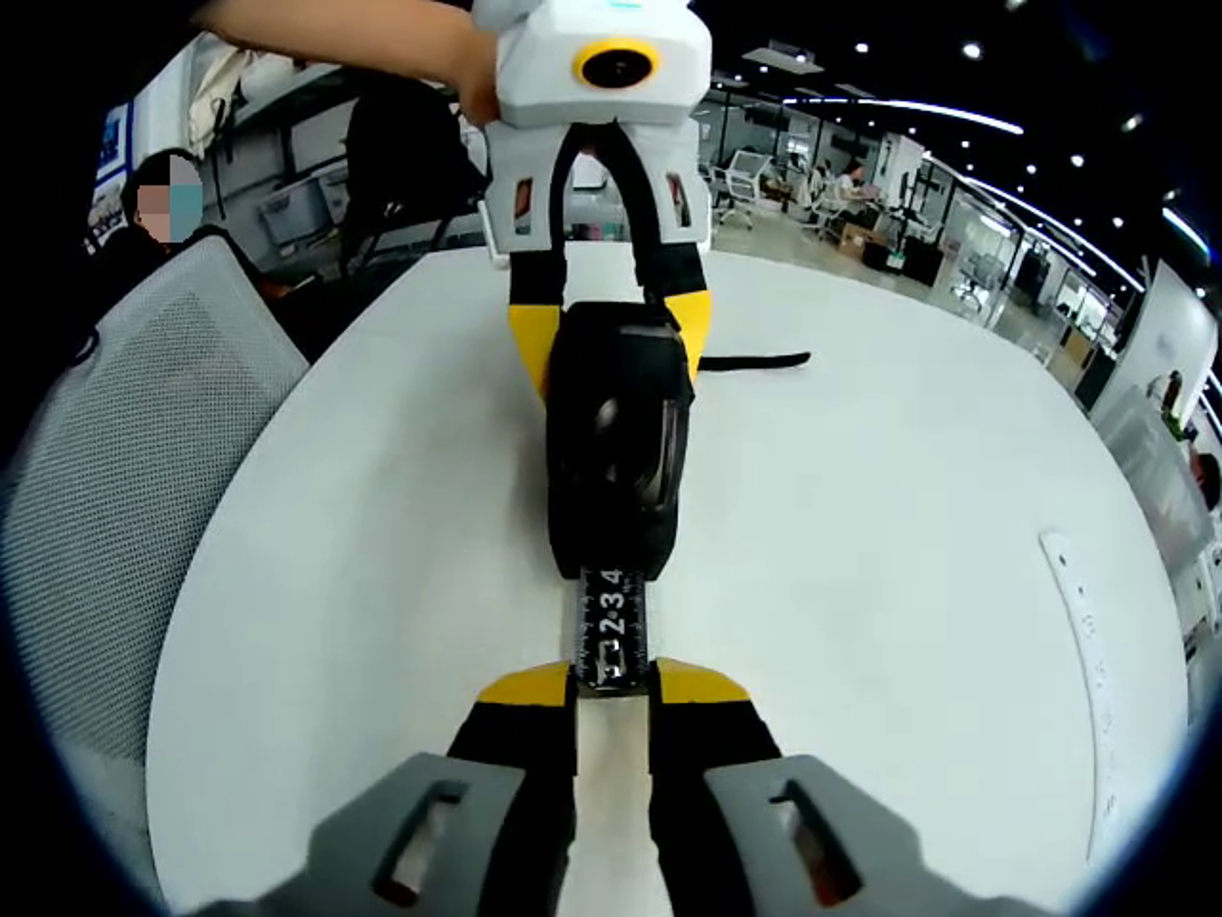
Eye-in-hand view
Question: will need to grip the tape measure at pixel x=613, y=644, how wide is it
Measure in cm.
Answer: 2.2cm

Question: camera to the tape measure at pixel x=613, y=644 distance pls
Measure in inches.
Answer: 4.7in

